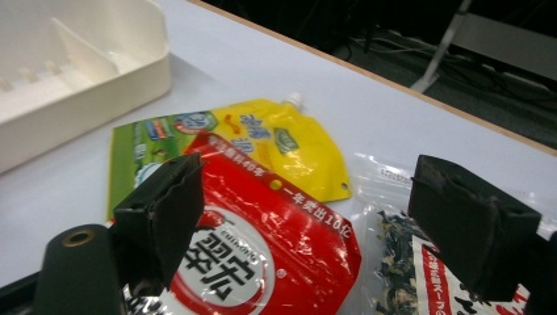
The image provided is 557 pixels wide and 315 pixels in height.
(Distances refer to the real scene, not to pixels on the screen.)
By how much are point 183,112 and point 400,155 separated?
0.238 metres

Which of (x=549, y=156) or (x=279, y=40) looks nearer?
(x=549, y=156)

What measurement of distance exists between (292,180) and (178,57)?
26.8 centimetres

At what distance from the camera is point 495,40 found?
4.320 ft

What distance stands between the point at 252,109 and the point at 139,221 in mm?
257

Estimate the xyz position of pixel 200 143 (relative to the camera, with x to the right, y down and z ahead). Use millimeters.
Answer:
(-61, -11, 226)

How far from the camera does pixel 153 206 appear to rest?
2.45 inches

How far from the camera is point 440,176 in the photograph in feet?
0.267

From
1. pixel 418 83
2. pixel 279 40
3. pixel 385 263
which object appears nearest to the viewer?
pixel 385 263

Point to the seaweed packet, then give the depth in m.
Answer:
[400,263], 0.194 m

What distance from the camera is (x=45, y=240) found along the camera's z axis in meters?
0.208

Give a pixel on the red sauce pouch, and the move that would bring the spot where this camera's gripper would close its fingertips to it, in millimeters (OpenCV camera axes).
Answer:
(263, 242), offset (-18, 50, 78)

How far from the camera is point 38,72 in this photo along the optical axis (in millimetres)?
327

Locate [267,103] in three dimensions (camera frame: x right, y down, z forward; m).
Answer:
(-0.012, -0.060, 0.320)

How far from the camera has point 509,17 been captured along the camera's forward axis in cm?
133.0

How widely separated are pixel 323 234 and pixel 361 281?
4.6 centimetres

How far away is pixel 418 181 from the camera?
3.57 inches

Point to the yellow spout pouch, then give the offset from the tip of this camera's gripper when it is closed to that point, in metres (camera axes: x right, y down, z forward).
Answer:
[289, 146], offset (0.002, -0.017, 0.161)

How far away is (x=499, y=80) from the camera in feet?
5.517

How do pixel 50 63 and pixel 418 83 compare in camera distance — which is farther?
pixel 418 83
